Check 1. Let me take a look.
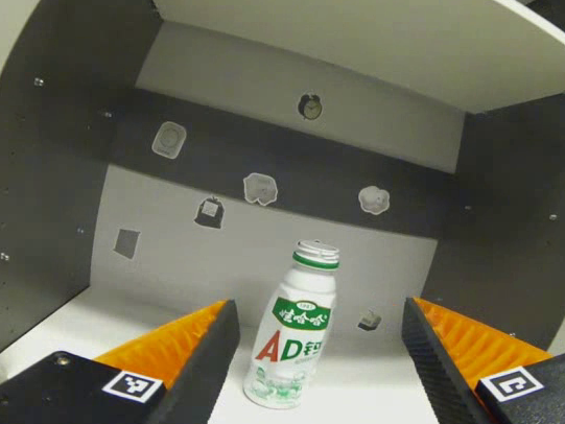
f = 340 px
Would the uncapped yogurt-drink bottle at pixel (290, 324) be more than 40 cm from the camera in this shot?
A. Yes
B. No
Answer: B
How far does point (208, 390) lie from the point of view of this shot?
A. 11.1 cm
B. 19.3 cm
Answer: A
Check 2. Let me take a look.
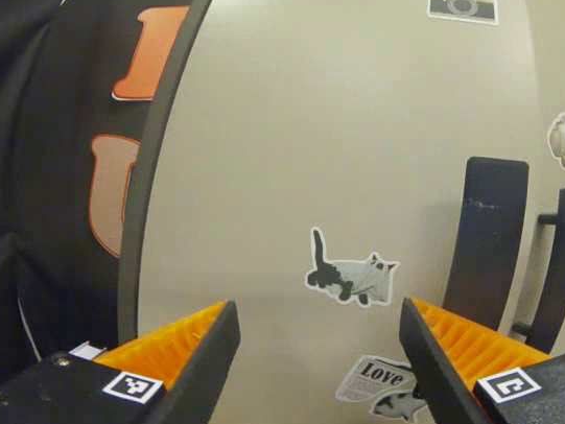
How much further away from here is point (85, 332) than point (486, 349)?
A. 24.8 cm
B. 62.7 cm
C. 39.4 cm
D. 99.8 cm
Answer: B
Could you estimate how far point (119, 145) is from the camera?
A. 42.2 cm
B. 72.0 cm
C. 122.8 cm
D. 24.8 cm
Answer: B
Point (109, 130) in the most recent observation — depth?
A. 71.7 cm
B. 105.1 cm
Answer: A
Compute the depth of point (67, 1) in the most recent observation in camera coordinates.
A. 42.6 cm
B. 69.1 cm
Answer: B
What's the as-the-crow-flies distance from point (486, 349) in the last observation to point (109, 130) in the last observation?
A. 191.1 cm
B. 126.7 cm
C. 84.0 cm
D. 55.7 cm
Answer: C
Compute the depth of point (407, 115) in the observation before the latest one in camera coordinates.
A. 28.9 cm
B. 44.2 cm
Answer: B
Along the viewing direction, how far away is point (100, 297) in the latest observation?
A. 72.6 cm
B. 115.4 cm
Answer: A
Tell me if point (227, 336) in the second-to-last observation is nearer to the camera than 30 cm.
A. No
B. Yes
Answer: B
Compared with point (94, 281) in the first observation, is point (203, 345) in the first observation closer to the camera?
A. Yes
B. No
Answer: A
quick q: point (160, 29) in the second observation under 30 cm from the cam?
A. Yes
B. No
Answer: B
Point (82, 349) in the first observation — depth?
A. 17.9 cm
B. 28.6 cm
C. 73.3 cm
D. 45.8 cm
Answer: B
